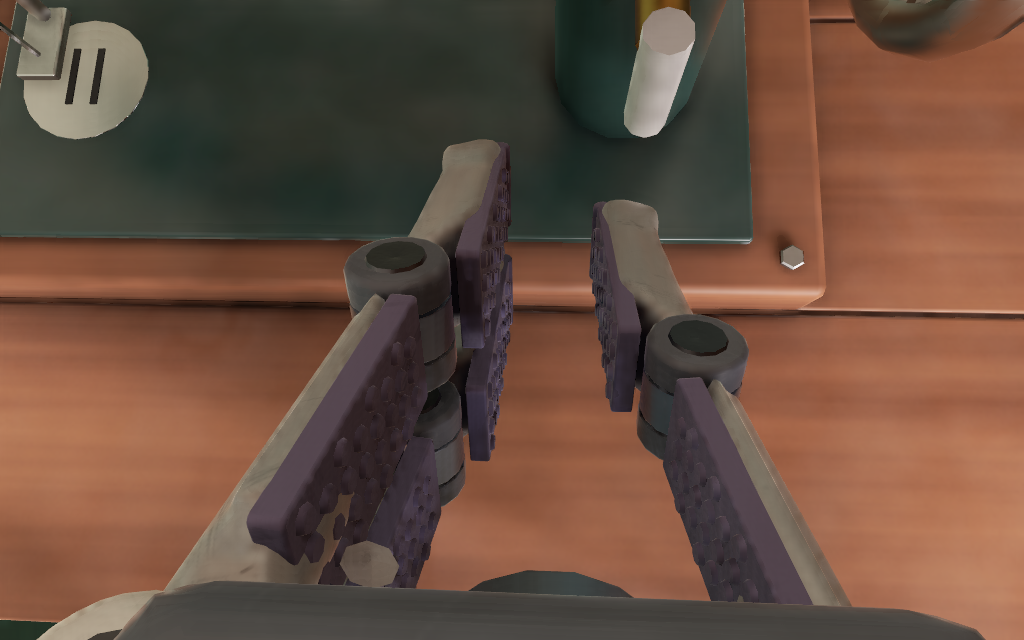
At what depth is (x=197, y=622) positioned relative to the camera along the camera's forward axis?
2.2 centimetres

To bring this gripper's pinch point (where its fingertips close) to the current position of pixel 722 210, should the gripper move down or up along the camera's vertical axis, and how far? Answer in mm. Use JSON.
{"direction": "up", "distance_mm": 34}

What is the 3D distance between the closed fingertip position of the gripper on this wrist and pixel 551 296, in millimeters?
134

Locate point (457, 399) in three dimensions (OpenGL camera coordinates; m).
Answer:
(-0.009, -0.013, -0.107)

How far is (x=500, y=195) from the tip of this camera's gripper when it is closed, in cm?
2.2

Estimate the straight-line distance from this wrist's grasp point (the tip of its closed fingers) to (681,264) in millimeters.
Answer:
139

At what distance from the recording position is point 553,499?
0.895 ft

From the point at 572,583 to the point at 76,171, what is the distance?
1.044 feet

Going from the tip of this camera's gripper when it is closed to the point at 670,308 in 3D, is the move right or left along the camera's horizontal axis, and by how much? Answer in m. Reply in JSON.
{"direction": "right", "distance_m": 0.018}

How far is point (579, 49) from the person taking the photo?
0.718 ft

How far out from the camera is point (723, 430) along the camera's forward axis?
83 mm

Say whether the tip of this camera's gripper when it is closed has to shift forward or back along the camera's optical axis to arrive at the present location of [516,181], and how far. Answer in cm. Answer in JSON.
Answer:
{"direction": "forward", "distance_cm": 13.0}

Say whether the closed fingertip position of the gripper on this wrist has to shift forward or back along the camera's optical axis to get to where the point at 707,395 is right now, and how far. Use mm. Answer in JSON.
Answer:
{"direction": "back", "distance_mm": 44}

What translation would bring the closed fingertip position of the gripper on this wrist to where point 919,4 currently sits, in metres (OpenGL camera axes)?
(0.087, 0.065, -0.020)

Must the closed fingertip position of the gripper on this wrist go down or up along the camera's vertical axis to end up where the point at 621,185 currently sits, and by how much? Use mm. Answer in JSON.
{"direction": "up", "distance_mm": 45}

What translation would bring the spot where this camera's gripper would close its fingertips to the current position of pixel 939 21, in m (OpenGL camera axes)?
(0.083, 0.055, -0.007)

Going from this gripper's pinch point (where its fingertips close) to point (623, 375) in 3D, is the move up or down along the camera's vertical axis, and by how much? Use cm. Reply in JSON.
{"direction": "down", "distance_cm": 1.8}

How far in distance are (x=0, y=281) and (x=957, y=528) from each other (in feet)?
1.331

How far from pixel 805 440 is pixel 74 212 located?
0.317 metres

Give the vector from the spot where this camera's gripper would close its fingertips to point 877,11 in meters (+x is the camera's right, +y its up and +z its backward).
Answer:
(0.086, 0.071, -0.036)
